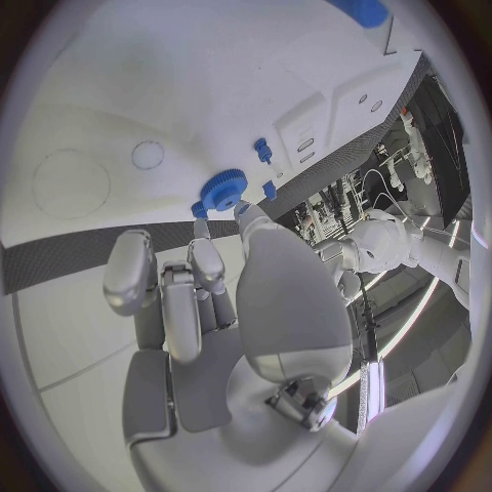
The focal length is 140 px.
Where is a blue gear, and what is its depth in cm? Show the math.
Position in the image: (224, 190)
Endpoints: (206, 209), (242, 172)
Span in the image = sqrt((242 - 206)^2 + (209 - 172)^2) = 52 px
Physical span ≈ 5.6 cm
Depth = focal length * physical span / span in the image = 140 * 5.6 / 52 = 15.1 cm
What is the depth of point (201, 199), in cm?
15.5
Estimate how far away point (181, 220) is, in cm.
19.0
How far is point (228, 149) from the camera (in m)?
0.111
